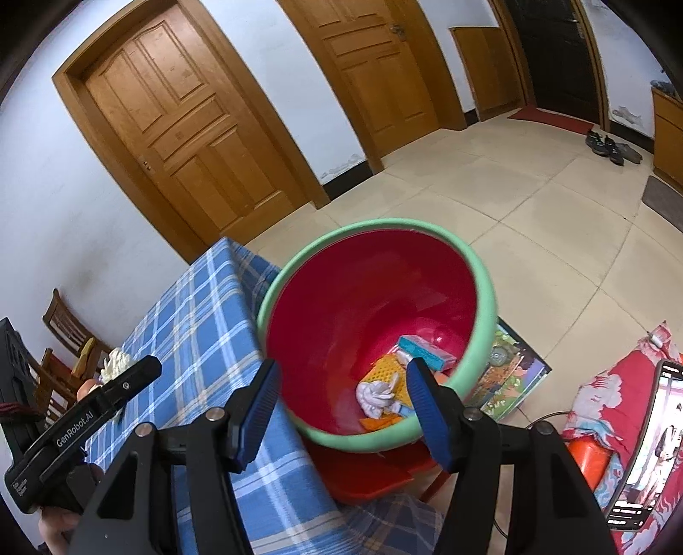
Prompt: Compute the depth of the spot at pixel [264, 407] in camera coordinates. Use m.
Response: 0.09 meters.

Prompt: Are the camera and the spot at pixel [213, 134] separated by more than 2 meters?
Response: Nope.

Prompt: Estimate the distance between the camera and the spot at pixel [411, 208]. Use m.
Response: 1.22 meters.

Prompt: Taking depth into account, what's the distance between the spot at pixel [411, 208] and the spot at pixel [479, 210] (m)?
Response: 0.35 meters.

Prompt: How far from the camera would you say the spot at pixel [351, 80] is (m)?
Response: 1.33 meters.

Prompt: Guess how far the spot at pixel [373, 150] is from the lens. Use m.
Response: 1.52 meters.

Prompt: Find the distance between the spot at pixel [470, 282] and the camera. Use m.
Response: 0.22 meters.

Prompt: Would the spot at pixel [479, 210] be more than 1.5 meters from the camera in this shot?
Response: Nope.

